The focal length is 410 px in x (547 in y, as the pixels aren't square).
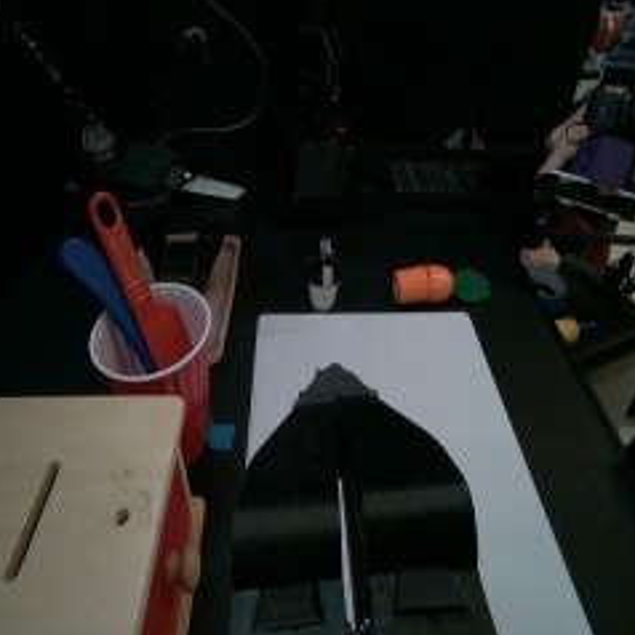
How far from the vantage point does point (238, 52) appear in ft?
2.419

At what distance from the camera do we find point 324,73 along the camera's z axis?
1.919 feet

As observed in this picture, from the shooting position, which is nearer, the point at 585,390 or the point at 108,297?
the point at 108,297

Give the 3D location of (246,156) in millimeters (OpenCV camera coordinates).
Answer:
(-136, -233, 796)

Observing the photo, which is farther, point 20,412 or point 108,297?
point 108,297

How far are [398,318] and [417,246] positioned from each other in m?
0.139

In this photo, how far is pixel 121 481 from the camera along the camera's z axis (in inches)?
9.70

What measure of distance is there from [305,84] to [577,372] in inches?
17.98

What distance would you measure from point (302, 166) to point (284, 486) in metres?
0.585

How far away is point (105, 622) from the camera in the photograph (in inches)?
7.82

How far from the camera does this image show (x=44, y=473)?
0.248 m

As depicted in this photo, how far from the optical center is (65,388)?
1.457ft

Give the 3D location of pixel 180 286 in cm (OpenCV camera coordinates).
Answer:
(-12.4, -2.1, 37.3)

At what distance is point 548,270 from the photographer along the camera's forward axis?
0.809 metres

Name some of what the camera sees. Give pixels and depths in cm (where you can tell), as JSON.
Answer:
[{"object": "blue knife", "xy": [118, 300], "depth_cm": 33.6}, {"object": "cup", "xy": [182, 390]}, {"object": "wooden box", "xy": [73, 526], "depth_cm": 22.9}]

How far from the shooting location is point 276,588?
0.234ft

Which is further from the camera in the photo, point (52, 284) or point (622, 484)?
point (52, 284)
